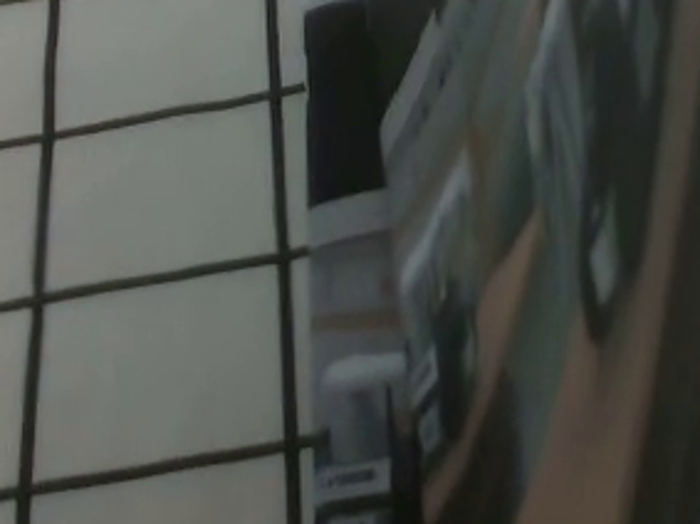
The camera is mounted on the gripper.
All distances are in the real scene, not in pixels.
**Question:** distance between the spot at pixel [171, 453] and the spot at pixel [28, 317]?
**Answer:** ~5.2 centimetres.

**Question:** distance between the spot at pixel [184, 339] and the spot at pixel [189, 374]?
**Answer:** ~0.9 centimetres.

**Question:** distance between the spot at pixel [191, 352] and the spot at pixel [110, 95]?
**Answer:** ~8.1 centimetres.

**Question:** Who is nearer to the camera, the spot at pixel [68, 75] or the spot at pixel [171, 453]?
**Answer:** The spot at pixel [171, 453].

